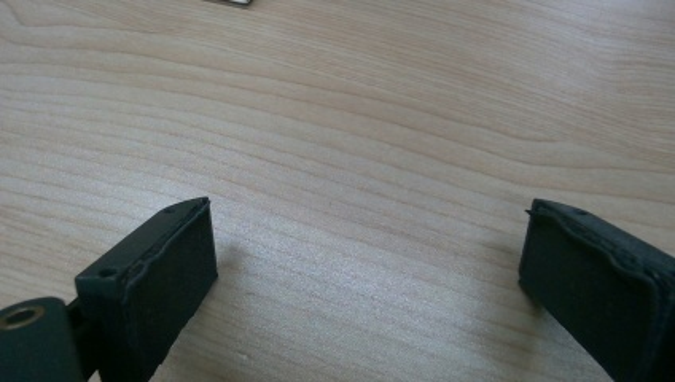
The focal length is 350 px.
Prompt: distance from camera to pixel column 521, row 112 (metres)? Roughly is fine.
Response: around 0.13 metres

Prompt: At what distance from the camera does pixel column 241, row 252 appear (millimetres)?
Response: around 103 millimetres

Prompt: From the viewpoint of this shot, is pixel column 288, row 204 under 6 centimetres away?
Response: nope

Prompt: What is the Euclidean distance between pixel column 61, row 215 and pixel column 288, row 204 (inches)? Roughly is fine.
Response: around 3 inches

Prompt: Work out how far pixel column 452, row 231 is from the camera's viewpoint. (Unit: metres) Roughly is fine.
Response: around 0.11 metres

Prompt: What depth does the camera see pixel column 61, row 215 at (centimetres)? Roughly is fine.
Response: around 11 centimetres

